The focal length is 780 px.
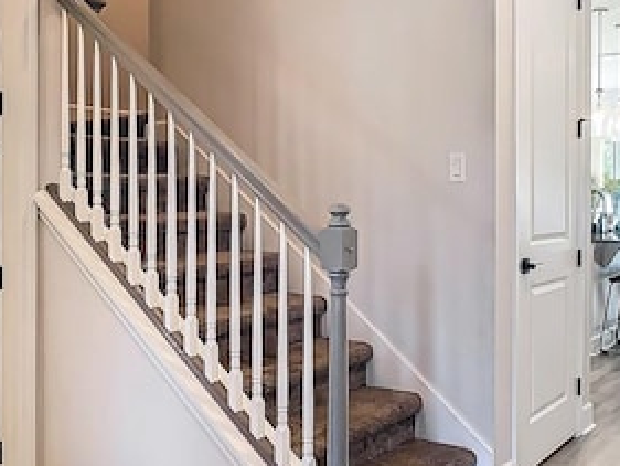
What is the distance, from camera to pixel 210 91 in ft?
13.0

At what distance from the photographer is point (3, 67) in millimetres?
2931

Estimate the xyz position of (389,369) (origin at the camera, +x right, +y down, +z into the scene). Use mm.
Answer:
(344, 576, 3311)

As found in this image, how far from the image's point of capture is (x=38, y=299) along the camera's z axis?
294cm

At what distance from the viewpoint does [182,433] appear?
2491 millimetres

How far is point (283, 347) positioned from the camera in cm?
231

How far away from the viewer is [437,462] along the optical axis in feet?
9.67

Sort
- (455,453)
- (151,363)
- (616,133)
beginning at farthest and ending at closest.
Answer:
(616,133) > (455,453) > (151,363)

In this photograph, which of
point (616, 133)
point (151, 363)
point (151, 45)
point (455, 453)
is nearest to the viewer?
point (151, 363)

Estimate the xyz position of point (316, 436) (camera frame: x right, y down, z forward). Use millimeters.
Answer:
(30, 682, 2670)

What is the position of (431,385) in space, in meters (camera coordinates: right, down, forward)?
(0.50, 0.62, 3.20)

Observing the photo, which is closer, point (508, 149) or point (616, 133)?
point (508, 149)

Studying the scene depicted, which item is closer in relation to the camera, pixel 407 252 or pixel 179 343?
pixel 179 343

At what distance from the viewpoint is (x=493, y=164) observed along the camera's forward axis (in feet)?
9.73

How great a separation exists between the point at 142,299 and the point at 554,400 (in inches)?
79.2

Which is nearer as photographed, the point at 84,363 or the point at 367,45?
the point at 84,363

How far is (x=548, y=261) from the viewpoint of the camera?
11.3ft

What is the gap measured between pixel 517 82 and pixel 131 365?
6.02ft

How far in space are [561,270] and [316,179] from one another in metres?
1.22

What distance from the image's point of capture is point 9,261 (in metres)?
2.93

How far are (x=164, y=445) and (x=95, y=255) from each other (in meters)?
0.68

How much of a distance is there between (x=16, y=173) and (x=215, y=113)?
1.23m

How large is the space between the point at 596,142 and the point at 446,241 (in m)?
7.67
